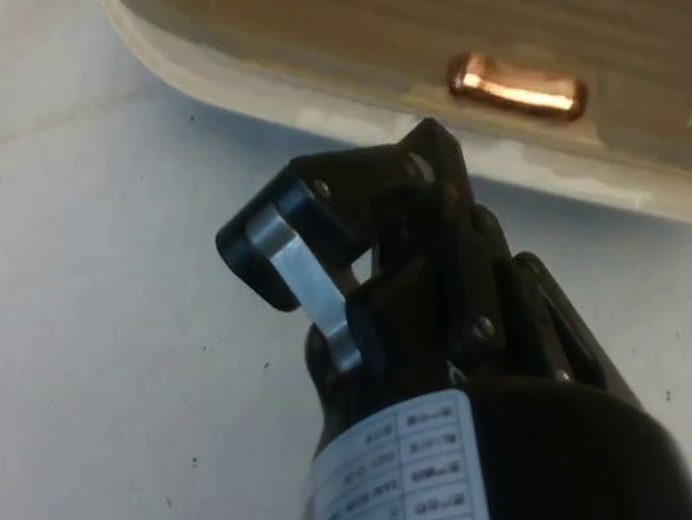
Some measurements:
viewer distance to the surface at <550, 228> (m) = 0.470
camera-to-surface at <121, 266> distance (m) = 0.492
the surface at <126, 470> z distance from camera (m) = 0.513
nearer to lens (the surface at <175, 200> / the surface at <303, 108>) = surface at <303, 108>
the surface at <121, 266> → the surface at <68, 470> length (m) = 0.140
